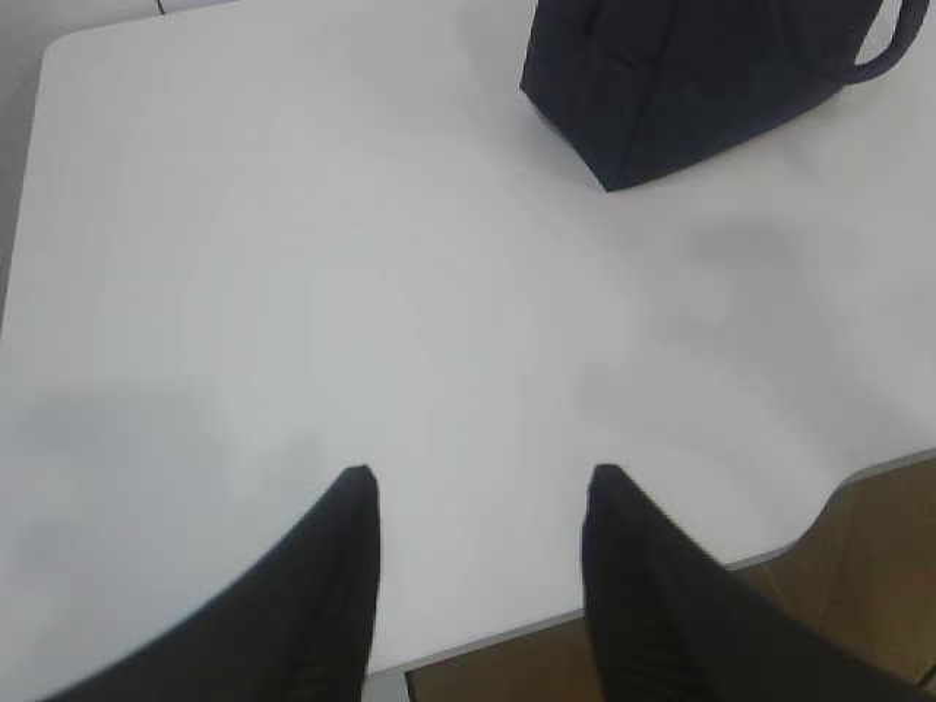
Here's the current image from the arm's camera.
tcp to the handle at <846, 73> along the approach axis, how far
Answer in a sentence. Counting only the direction the gripper points, the handle at <846, 73> is ahead of the jaw tips by 32.6 centimeters.
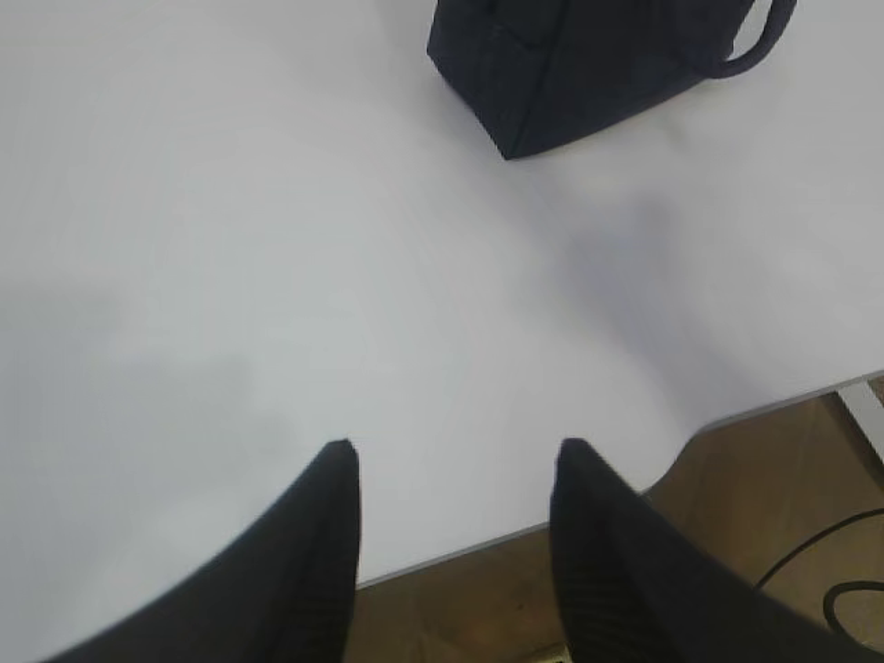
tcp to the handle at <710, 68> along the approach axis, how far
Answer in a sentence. Counting only the direction the gripper points, the handle at <710, 68> is ahead of the jaw tips by 34.3 centimeters.
